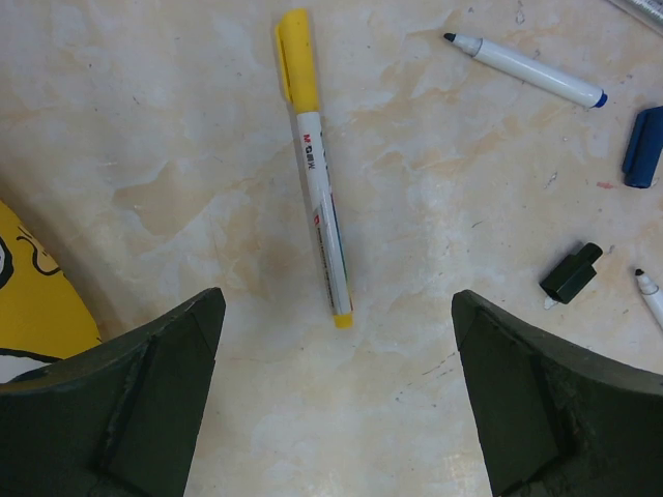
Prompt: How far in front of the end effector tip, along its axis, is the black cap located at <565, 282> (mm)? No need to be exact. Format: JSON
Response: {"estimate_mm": 37}

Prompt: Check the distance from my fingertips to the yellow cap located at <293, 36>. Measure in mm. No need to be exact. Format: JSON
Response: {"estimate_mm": 112}

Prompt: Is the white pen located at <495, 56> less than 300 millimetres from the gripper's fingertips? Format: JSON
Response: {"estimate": true}

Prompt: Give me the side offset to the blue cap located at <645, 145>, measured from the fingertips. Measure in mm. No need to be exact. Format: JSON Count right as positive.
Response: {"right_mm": 154}

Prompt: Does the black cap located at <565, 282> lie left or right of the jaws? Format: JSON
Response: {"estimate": "right"}

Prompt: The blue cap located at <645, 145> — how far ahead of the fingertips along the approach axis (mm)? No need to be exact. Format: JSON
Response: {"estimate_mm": 90}

